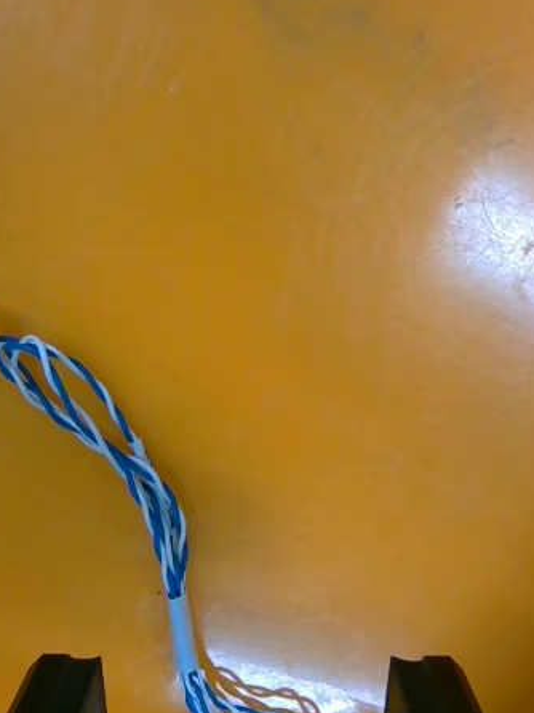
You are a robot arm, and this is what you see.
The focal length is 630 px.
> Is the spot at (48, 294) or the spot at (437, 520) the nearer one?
the spot at (48, 294)
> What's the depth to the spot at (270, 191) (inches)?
4.8 in
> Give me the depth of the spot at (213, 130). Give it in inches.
4.6 in
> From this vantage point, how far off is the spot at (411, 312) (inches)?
5.1 in
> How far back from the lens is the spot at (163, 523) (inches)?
5.3 in
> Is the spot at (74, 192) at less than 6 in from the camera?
yes
